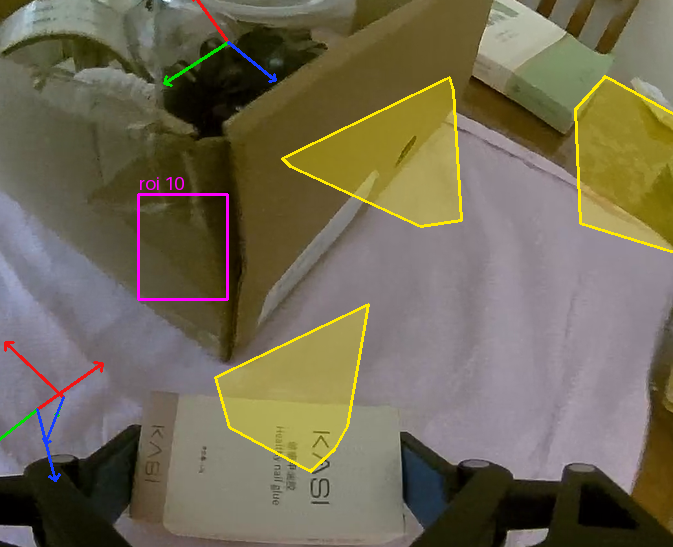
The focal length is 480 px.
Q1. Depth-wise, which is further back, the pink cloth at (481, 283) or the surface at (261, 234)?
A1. pink cloth at (481, 283)

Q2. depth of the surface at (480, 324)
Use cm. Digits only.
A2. 19.7

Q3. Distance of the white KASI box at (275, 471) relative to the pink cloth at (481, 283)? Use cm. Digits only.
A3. 13.6

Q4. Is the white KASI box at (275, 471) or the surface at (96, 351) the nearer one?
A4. white KASI box at (275, 471)

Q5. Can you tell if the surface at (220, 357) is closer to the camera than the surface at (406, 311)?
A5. yes

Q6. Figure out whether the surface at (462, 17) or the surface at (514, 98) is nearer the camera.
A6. surface at (462, 17)

